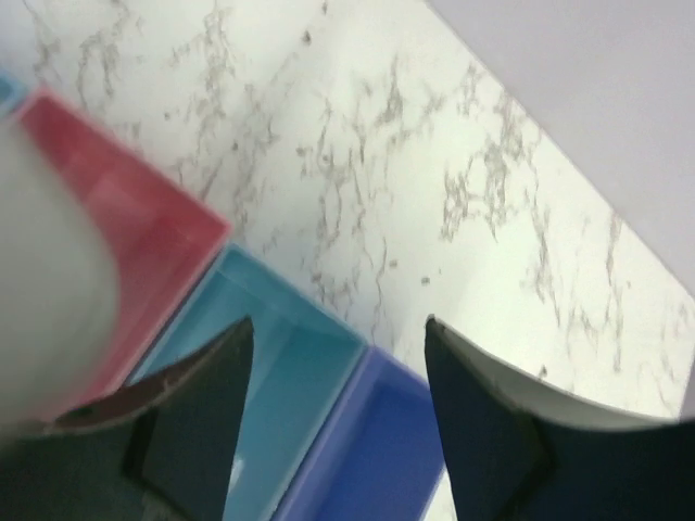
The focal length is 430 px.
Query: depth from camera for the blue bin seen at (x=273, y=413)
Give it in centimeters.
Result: 21.2 cm
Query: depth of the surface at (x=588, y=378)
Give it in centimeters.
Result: 37.4 cm
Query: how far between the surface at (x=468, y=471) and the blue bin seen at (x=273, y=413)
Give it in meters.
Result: 0.144 m
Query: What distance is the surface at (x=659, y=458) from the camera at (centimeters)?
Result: 3.9 cm
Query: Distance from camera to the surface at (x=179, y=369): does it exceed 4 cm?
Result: yep
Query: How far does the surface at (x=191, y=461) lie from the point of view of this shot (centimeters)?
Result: 7.7 cm
